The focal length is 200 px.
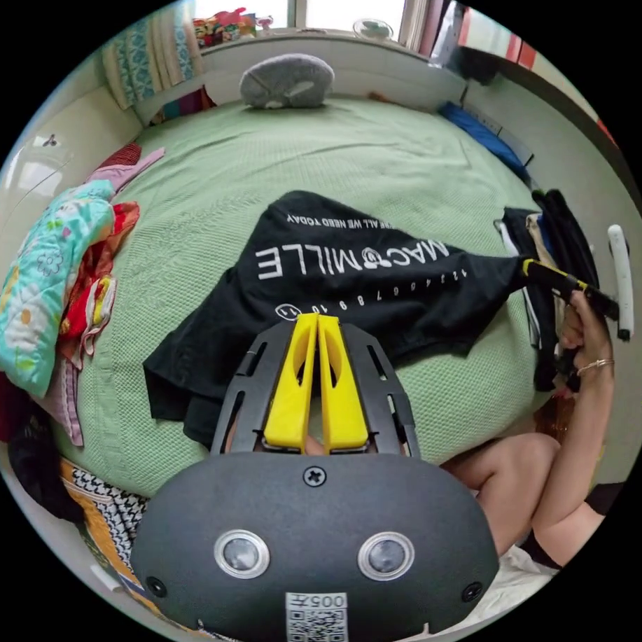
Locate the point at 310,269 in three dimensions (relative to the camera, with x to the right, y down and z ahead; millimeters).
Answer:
(-13, -66, 248)

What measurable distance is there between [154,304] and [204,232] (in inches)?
6.39

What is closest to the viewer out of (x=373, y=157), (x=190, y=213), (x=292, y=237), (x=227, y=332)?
(x=227, y=332)

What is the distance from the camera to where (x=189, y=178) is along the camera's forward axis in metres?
0.391

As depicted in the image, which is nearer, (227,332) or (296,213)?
(227,332)

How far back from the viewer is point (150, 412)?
0.758 feet

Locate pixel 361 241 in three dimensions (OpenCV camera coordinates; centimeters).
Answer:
(6.8, -13.3, 31.4)

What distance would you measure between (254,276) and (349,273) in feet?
0.419

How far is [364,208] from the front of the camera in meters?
0.346

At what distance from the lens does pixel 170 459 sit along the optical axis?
0.214 meters

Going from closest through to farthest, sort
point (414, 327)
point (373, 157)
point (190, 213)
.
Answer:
1. point (414, 327)
2. point (190, 213)
3. point (373, 157)

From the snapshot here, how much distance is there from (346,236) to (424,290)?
151 mm

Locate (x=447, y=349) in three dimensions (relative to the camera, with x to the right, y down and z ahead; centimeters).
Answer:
(20.5, 4.5, 28.2)

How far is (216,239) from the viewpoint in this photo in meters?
0.310

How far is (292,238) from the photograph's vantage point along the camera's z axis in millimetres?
247

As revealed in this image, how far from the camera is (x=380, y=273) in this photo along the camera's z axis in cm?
27.4

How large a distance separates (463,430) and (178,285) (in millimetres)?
538

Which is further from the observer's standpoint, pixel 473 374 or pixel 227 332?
pixel 473 374

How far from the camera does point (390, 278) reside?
0.273 metres

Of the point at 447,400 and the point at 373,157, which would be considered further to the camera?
the point at 373,157

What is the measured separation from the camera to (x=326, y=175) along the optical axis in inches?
14.91

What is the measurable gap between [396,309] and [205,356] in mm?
263

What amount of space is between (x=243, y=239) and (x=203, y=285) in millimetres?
105
